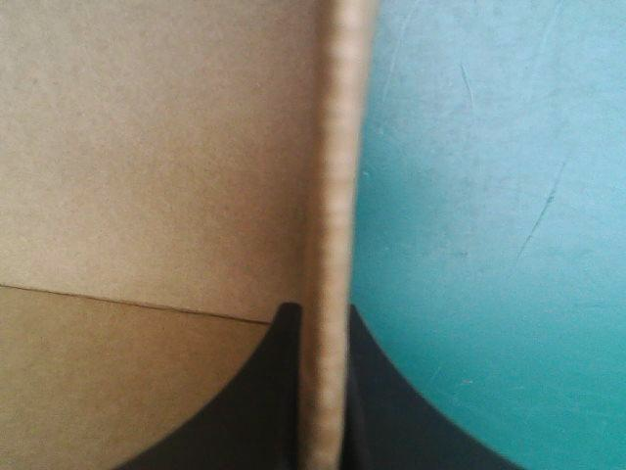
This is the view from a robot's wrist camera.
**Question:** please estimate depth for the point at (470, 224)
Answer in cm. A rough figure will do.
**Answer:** That's 18 centimeters.

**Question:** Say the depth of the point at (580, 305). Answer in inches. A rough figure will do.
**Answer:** The point at (580, 305) sits about 7 inches away.

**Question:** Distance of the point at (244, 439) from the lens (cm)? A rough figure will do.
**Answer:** 7 centimeters, roughly.

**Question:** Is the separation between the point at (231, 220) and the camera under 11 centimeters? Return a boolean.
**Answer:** false

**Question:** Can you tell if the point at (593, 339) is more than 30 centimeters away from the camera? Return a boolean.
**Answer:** false

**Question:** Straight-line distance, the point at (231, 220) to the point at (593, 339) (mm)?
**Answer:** It comes to 145 millimeters.

